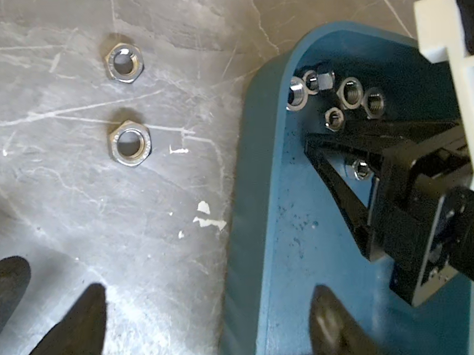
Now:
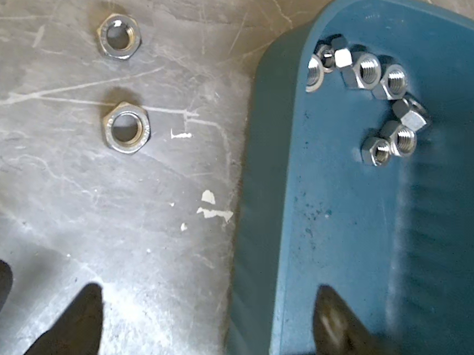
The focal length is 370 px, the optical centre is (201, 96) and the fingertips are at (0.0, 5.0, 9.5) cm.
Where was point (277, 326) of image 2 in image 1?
[262, 330]
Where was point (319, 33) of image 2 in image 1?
[298, 60]
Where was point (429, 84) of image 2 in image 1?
[405, 105]
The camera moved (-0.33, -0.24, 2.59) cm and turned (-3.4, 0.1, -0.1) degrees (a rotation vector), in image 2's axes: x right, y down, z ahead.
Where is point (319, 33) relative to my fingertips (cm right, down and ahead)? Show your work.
In image 1: (298, 60)
Lens distortion: small
Without the rotation = (298, 60) rotated by (3.4, -0.1, 0.1) degrees = (298, 38)
Parallax in x = 298 - 319 = -21 px
Pixels from centre = 298 - 201 = 97 px
Depth = (focal length · move right - pixels from centre · move ahead) / parallax = (370 · (-0.33) - 97 · 2.59) / (-21) = (-122.1 - 251.23) / (-21) = -373.33 / (-21) = 17.8 cm
Right of the camera ≈ 5.7 cm
Down from the camera ≈ -2.8 cm
From the fingertips = (right, down, depth) - fingertips = (5.7, -2.8, 17.8) - (0.0, 5.0, 9.5) = (5.7, -7.8, 8.3) cm
Between the fingers? no
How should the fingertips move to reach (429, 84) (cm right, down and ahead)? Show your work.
In image 1: (405, 105)
Lens distortion: small
Without the rotation = (405, 105) rotated by (3.4, -0.1, 0.1) degrees = (404, 83)
Parallax in x = 404 - 429 = -25 px
Pixels from centre = 404 - 201 = 203 px
Depth = (focal length · move right - pixels from centre · move ahead) / parallax = (370 · (-0.33) - 203 · 2.59) / (-25) = (-122.1 - 525.77) / (-25) = -647.87 / (-25) = 25.9 cm
Right of the camera = (x - centre x) · depth / focal length = (429 - 201) · 25.9 / 370 = 16.0 cm
Down from the camera = (y - centre y) · depth / focal length = (84 - 96) · 25.9 / 370 = -0.8 cm
From the fingertips = (right, down, depth) - fingertips = (16.0, -0.8, 25.9) - (0.0, 5.0, 9.5) = (16.0, -5.8, 16.4) cm
Between the fingers? no
